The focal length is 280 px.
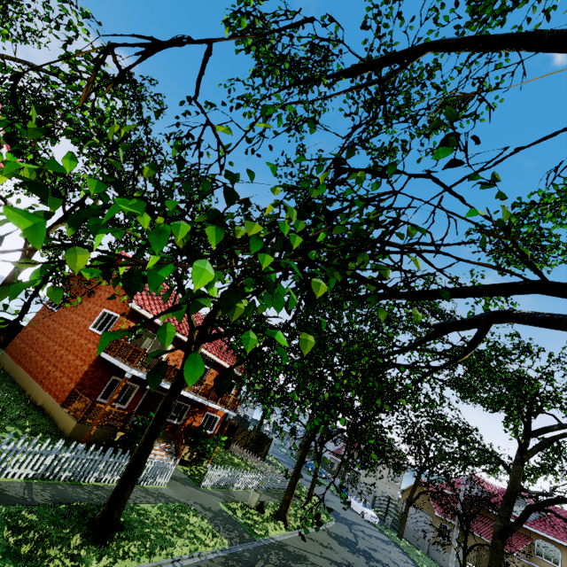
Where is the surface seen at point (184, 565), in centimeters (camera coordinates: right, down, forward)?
(-308, 881, 885)

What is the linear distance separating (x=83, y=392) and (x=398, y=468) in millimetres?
18067

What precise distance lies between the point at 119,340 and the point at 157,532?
30.2ft

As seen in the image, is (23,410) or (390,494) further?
(390,494)

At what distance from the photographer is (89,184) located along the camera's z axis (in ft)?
4.14

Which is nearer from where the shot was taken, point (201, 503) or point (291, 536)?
point (201, 503)

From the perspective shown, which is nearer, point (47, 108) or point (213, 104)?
point (47, 108)

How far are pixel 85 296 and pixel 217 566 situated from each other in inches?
680

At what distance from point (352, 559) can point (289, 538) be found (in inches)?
185

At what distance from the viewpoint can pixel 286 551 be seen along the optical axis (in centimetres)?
1334

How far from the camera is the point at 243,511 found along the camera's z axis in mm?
15281

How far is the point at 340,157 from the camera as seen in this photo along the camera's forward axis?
2.35 meters

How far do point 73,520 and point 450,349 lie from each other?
61.3 ft

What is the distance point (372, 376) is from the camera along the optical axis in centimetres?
473

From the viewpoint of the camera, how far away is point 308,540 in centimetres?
1612

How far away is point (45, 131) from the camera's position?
70.1 inches

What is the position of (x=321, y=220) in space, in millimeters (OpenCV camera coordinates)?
(244, -410, 1837)

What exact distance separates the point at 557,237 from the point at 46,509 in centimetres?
1676

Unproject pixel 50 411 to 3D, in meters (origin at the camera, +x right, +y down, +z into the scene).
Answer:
(-11.61, 6.39, 14.15)

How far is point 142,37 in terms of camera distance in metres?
1.12

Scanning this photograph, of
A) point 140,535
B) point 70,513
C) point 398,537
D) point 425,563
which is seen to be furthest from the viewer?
point 398,537

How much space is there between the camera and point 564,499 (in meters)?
11.1

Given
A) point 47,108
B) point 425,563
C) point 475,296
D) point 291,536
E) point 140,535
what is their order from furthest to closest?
1. point 425,563
2. point 291,536
3. point 140,535
4. point 475,296
5. point 47,108
